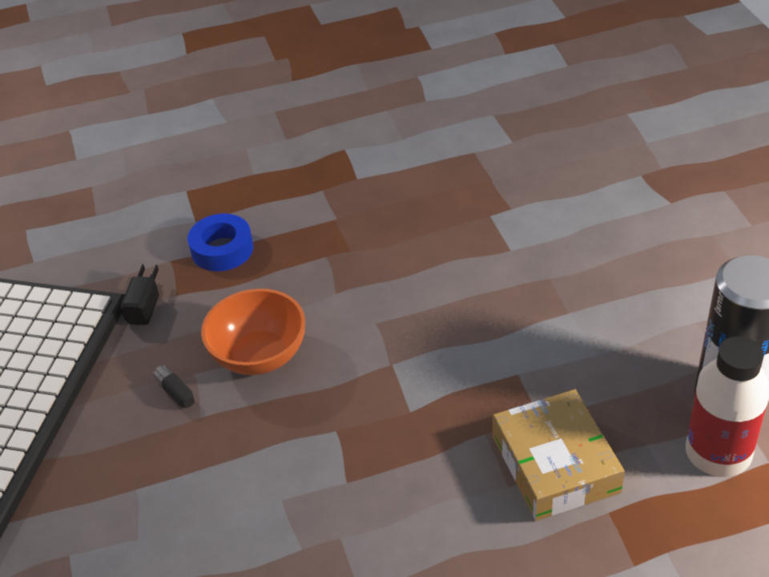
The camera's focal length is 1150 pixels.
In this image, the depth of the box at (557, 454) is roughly 33.0 inches.
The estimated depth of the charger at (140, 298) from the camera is 38.8 inches.
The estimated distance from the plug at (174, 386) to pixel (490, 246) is 12.3 inches.
